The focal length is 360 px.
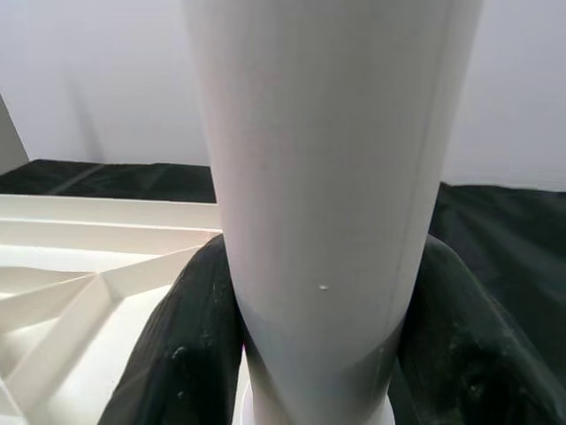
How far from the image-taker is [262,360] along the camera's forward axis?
0.069m

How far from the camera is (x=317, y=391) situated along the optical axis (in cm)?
6.8

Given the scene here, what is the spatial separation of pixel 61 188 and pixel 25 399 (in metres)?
0.417

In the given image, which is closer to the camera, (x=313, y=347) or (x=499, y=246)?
(x=313, y=347)

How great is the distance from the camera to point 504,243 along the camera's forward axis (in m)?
0.420

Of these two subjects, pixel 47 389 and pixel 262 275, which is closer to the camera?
pixel 262 275

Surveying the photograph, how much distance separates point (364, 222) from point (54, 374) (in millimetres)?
289

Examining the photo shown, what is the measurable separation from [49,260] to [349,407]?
35.1 cm

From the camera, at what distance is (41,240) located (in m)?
0.353

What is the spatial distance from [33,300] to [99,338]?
0.068 metres

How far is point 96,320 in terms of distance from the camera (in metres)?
0.289

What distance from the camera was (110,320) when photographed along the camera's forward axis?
0.292 metres

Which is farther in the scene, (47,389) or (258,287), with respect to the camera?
(47,389)

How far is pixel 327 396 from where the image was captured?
6.9 cm

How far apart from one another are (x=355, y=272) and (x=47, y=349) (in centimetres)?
28.5

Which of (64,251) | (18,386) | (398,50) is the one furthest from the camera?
(64,251)

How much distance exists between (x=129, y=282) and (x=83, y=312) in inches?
1.62

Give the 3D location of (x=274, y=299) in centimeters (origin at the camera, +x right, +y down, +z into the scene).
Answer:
(-0.1, 1.5, 5.9)

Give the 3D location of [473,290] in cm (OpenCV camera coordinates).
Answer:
(3.3, 1.4, 6.1)

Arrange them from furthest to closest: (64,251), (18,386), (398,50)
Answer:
1. (64,251)
2. (18,386)
3. (398,50)

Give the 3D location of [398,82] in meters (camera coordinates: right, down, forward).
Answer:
(0.017, -0.019, 0.051)

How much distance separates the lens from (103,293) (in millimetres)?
302

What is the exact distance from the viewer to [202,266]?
0.219 ft
